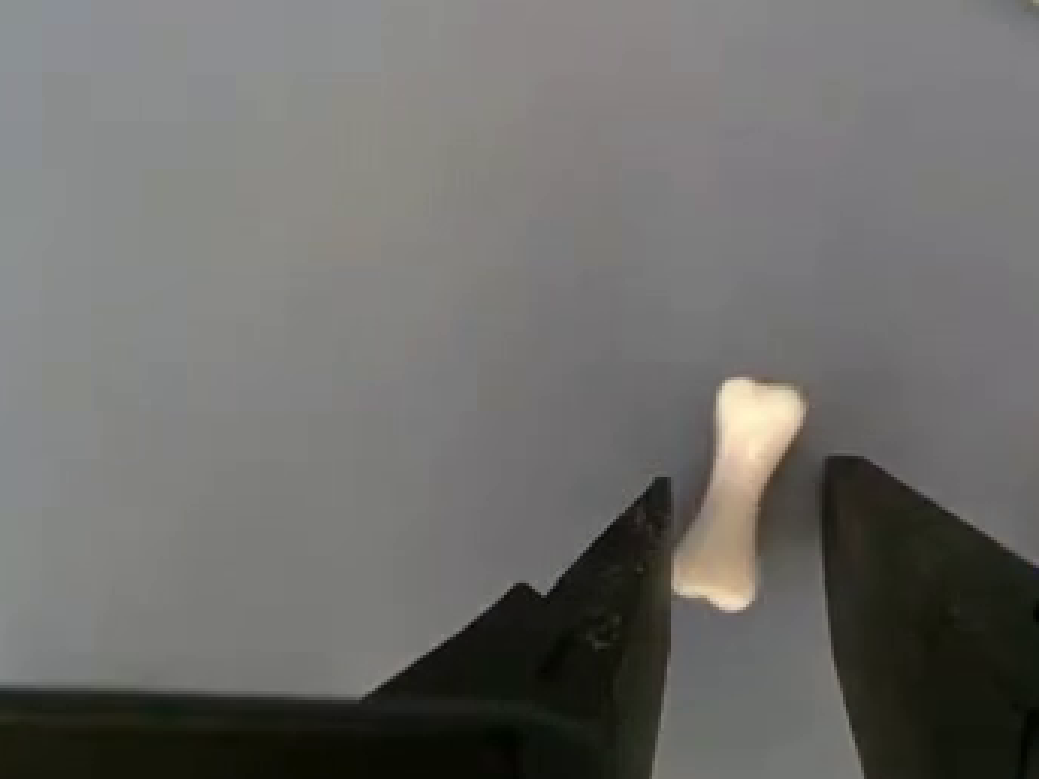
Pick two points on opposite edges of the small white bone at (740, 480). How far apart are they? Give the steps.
Real size ≈ 2.5 cm
Endpoints: (707, 599), (767, 384)
Size in the image = √((767 - 707)² + (599 - 384)²) = 223 px
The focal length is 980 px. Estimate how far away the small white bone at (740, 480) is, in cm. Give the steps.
Distance = focal length · real size / size in the image = 980 · 2.5 / 223 = 11.0 cm
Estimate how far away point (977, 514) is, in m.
0.107
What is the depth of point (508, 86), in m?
0.105
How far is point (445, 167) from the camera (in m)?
0.105
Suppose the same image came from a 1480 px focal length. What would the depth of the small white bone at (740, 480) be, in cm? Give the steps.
Distance = focal length · real size / size in the image = 1480 · 2.5 / 223 = 16.6 cm
